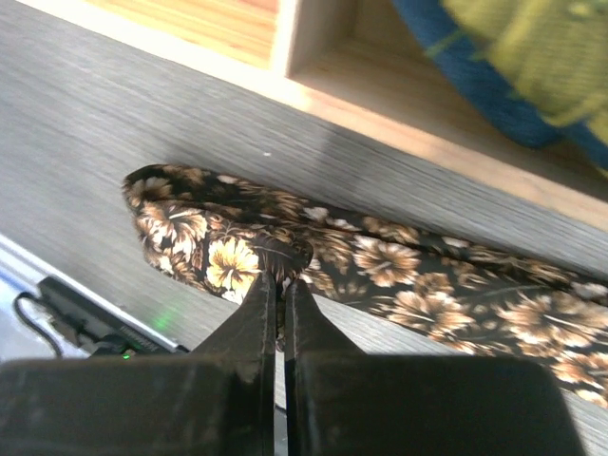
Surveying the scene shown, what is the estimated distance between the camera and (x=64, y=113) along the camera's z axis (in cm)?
20.8

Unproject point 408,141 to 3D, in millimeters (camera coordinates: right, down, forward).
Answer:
(22, -18, 87)

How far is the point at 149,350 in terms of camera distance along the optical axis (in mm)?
298

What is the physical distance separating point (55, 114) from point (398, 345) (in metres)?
0.21

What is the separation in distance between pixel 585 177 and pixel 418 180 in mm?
65

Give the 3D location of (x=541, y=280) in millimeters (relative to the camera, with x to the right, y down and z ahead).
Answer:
(80, 18, 141)

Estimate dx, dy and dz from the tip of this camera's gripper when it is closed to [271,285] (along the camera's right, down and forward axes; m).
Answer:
(-0.002, -0.002, -0.023)

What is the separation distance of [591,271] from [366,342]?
103mm

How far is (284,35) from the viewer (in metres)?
0.09

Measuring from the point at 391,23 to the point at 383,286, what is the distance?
0.09 meters

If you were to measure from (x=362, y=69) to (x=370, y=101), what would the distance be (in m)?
0.02

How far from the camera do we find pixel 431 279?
15.3 centimetres

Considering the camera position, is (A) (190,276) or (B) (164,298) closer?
(A) (190,276)

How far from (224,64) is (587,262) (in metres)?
0.13

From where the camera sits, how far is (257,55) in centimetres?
9.7

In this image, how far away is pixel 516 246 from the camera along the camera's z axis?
0.14 meters

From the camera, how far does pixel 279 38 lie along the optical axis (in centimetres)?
8.7

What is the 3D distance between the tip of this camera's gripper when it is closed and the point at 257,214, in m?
0.03

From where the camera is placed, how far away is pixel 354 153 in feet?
0.49

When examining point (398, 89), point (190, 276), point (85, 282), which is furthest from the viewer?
point (85, 282)

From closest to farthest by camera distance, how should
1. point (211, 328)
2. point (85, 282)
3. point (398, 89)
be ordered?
point (398, 89), point (211, 328), point (85, 282)

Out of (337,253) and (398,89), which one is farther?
(337,253)

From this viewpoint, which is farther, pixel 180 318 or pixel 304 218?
pixel 180 318

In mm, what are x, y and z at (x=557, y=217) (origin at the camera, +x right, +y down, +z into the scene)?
(80, -3, 132)

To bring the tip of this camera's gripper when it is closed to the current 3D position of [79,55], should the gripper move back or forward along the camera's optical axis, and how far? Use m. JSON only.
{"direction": "forward", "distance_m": 0.033}

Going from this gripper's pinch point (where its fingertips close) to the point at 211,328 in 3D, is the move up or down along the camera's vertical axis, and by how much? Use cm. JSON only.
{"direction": "down", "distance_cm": 4.4}

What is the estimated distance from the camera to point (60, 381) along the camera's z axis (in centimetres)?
3.2
